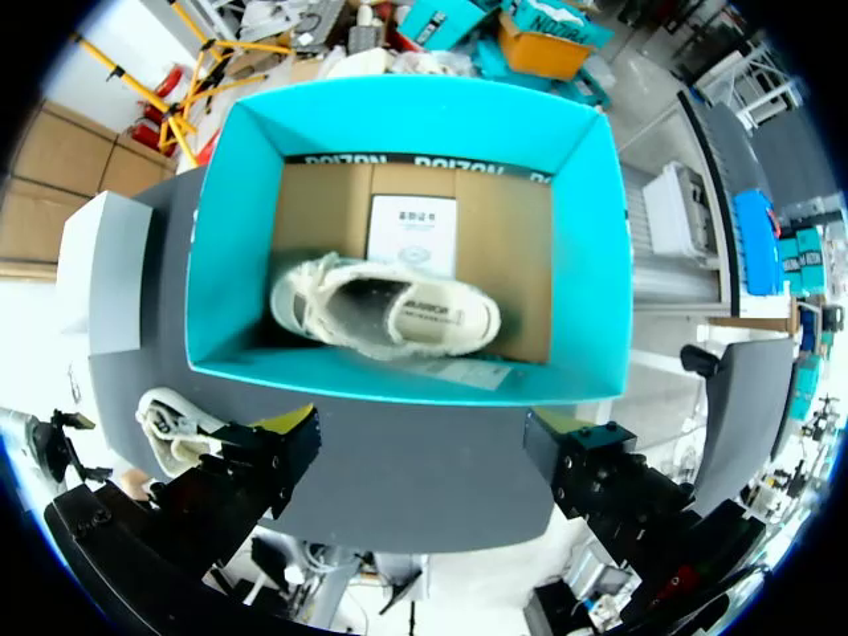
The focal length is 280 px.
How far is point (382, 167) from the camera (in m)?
0.340
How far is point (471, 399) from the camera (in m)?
0.196
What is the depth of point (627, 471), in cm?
5.5
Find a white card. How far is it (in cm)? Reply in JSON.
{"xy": [410, 232], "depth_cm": 34.5}
